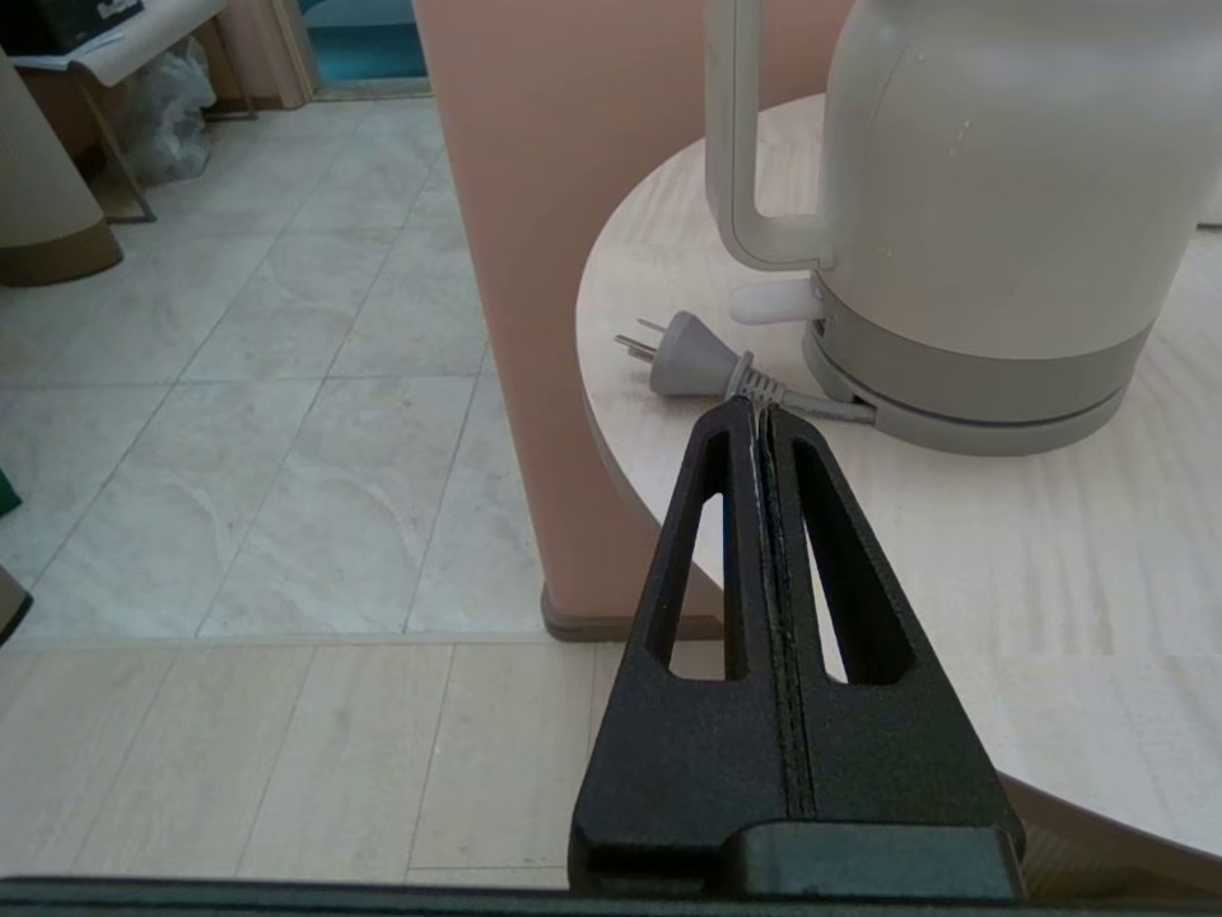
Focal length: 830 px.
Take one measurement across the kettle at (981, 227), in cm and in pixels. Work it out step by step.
True size: about 16.4 cm
Endpoints: (718, 227), (1194, 227)
Apparent size = 1194 - 718 = 476 px
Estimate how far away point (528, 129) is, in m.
0.69
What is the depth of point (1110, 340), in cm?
30.1
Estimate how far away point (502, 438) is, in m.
1.46
